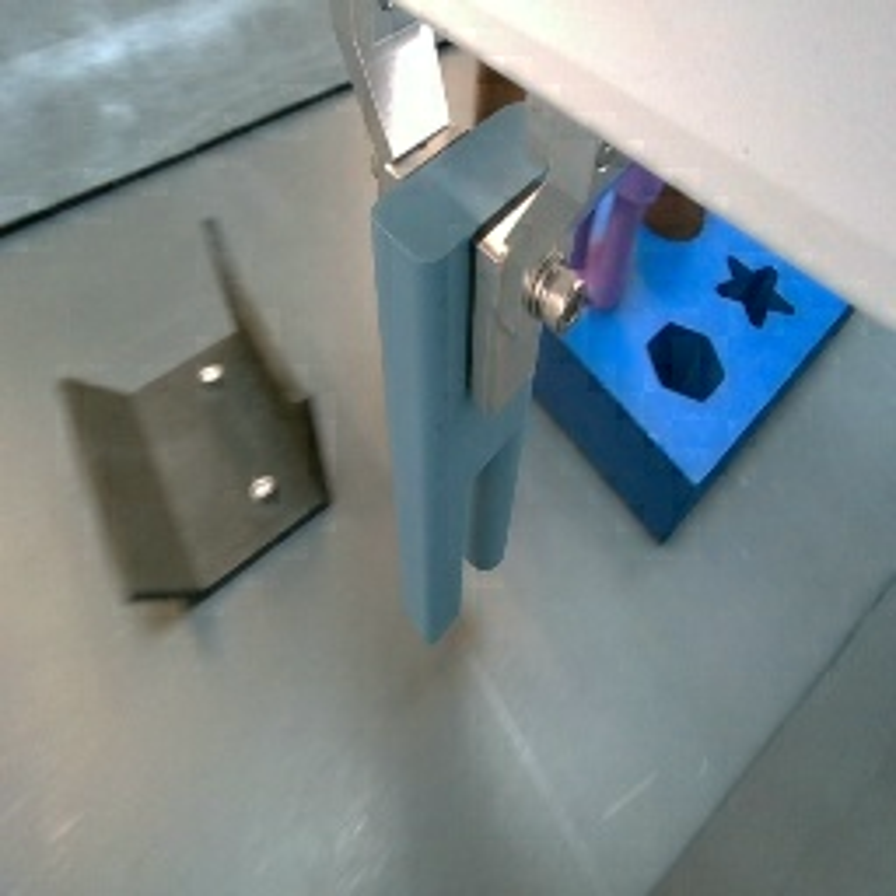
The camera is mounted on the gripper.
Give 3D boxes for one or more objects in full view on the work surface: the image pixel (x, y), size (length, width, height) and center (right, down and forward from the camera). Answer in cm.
dark metal bracket: [201, 470], [11.8, 10.4, 5.9], [-14.1, -0.7, 29.8] cm

